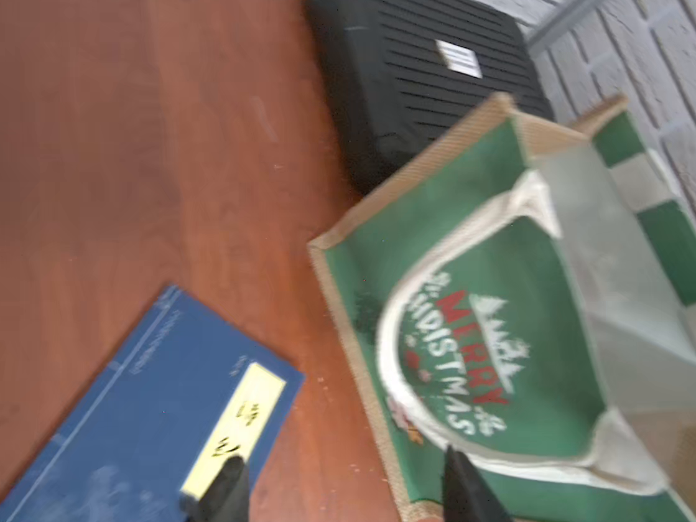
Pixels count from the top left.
forward gripper travel left to the canvas bag at (551, 339) (mm): 126
the white handle at (613, 466) along-axis offset from the jaw tips (mm): 76
vertical aim offset for the white handle at (613, 466), gripper frame (mm; use signs: + is down): 112
the white handle at (613, 466) left or right of hand: right
TCP lateral offset to the canvas bag at (551, 339) (mm; count right as positive): 116
the navy book at (190, 396) offset from gripper (L/R) (mm; count right as positive): -118
